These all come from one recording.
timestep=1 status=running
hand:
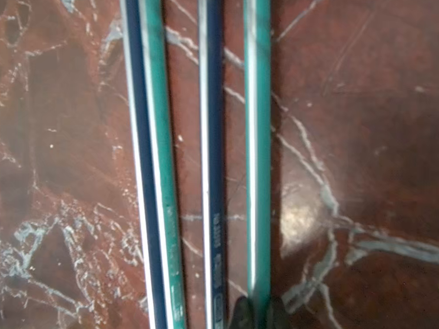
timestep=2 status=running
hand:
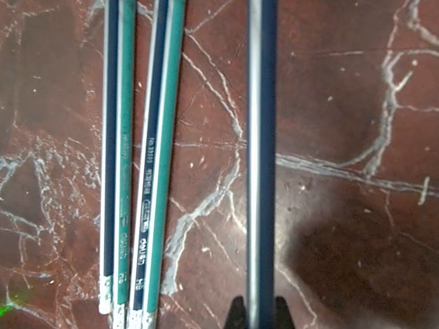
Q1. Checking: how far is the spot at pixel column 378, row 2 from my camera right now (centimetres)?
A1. 9.1

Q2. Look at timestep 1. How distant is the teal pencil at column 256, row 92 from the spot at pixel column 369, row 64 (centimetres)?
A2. 3.1

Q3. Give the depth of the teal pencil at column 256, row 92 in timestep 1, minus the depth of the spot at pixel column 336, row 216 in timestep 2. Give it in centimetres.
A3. -2.3

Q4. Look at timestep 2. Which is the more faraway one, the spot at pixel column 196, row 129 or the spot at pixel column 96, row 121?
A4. spot at pixel column 96, row 121

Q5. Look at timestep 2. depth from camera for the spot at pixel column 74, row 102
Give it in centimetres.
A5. 16.8

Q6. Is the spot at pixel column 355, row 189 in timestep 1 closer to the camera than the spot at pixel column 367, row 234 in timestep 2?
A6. Yes.

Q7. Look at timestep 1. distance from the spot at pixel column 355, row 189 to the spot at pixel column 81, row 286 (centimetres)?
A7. 14.2

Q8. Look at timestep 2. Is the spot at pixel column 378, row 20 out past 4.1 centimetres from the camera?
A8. Yes.

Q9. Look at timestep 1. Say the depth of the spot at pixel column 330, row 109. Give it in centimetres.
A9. 7.7

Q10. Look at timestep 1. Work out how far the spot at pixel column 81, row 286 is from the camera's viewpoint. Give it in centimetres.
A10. 15.9

